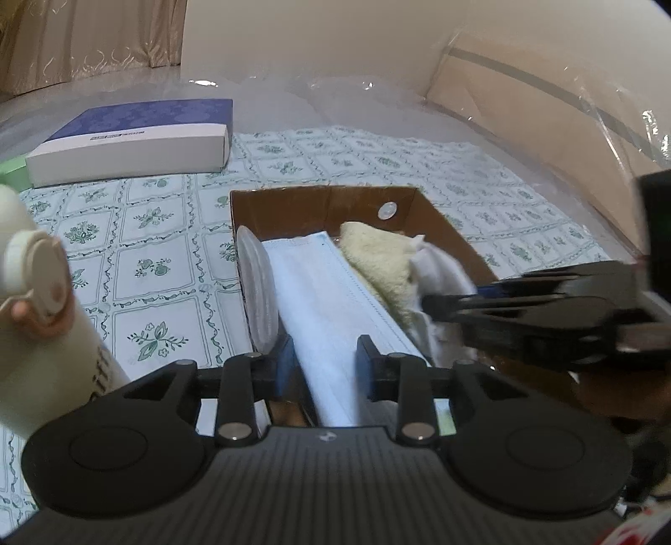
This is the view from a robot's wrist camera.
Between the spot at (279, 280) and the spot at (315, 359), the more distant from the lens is the spot at (279, 280).
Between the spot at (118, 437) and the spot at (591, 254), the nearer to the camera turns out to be the spot at (118, 437).
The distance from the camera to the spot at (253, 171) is 43.2 centimetres.
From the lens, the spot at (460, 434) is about 5.5 centimetres away.
